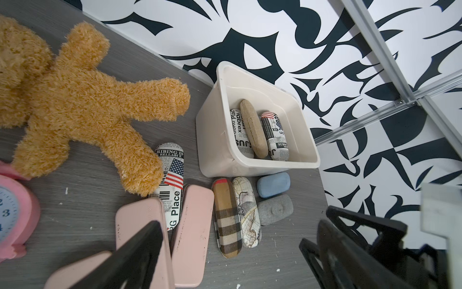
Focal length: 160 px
Input: Am I, at my fingertips, closer than 50 cm to the plaid case at (227,221)? Answer in JSON.
Output: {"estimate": true}
